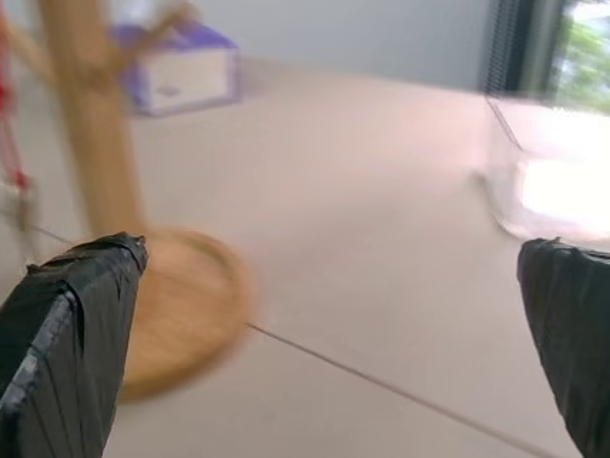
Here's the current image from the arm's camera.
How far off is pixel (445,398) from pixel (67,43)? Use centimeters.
Close to 21.3 centimeters.
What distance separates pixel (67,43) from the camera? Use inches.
8.0 inches.
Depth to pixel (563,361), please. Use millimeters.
Maybe 90 millimeters.
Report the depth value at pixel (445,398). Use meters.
I'd say 0.251 meters.
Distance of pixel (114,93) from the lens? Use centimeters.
It's 22.1 centimeters away.
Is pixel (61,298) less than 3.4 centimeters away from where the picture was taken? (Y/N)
N.
